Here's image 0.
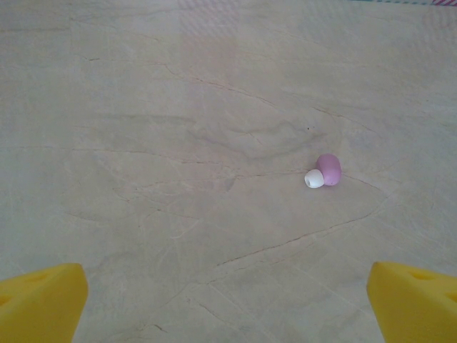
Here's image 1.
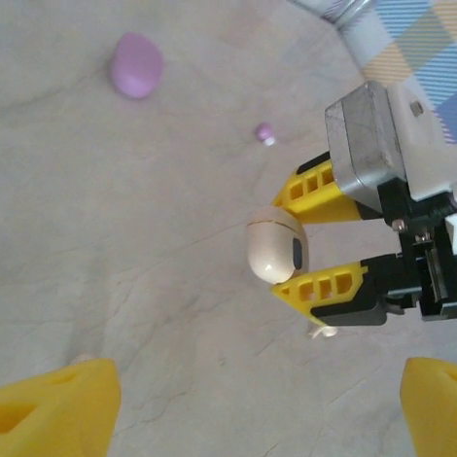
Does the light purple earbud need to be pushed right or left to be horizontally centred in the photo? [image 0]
left
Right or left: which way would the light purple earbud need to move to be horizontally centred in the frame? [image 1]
right
